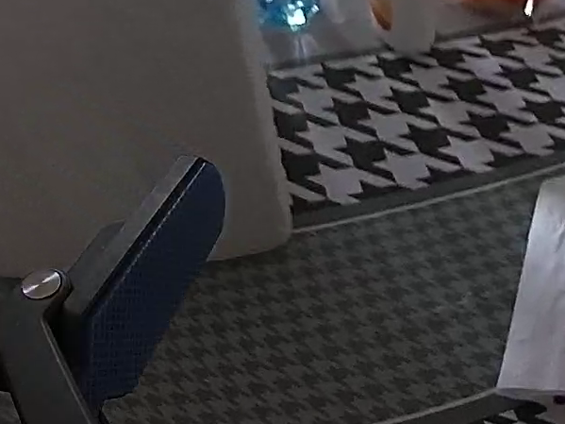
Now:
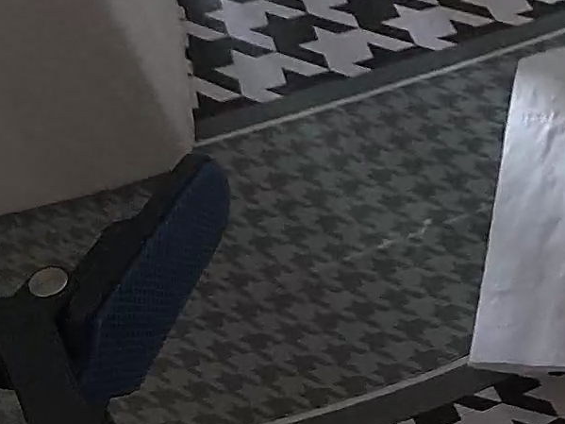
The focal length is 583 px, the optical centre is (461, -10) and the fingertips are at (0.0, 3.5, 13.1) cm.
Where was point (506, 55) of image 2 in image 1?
[532, 178]
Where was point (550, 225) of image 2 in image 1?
[559, 295]
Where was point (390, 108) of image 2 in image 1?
[443, 213]
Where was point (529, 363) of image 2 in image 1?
[540, 388]
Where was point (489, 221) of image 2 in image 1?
[515, 294]
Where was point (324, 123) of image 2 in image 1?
[392, 222]
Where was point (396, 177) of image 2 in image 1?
[446, 262]
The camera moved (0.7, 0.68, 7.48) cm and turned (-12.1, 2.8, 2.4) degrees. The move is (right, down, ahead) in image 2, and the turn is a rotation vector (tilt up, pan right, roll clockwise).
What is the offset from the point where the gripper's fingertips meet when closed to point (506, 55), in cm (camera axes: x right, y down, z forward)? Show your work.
Same point in image 1: (532, 178)
Lens distortion: too large to triangulate
Depth by eye ≈ 23.1 cm
Right of the camera = (x − centre x) × depth / focal length = (506 − 461) × 23.1 / 583 = 1.8 cm
Down from the camera = (y − centre y) × depth / focal length = (55 − (-10)) × 23.1 / 583 = 2.6 cm
Offset = (right, down, depth) − fingertips = (1.8, 2.6, 23.1) − (0.0, 3.5, 13.1) = (1.8, -0.9, 10.0) cm
Is that point where the fingertips would close? no
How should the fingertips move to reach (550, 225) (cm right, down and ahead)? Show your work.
Same point in image 1: (559, 295)
Lens distortion: too large to triangulate
Depth by eye ≈ 15.9 cm
Right of the camera ≈ 2.6 cm
Down from the camera ≈ 6.8 cm
Offset = (right, down, depth) − fingertips = (2.6, 6.8, 15.9) − (0.0, 3.5, 13.1) = (2.6, 3.3, 2.8) cm
Is that point where the fingertips would close? no
